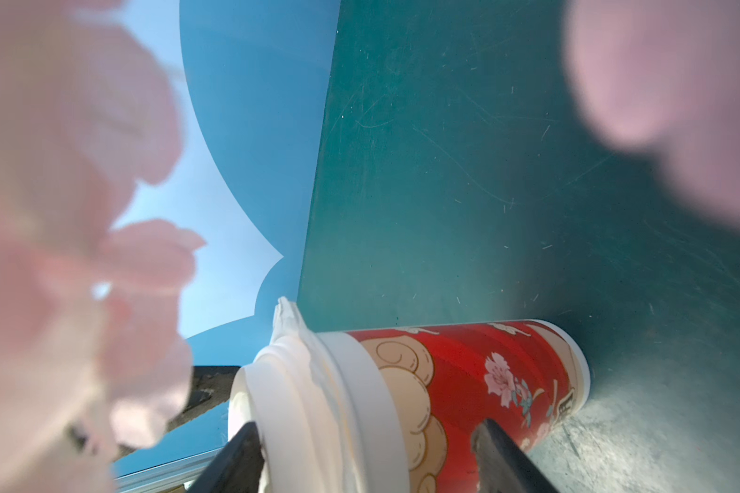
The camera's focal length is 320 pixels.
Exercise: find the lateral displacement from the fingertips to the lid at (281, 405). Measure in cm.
Around 2.3 cm to the left.
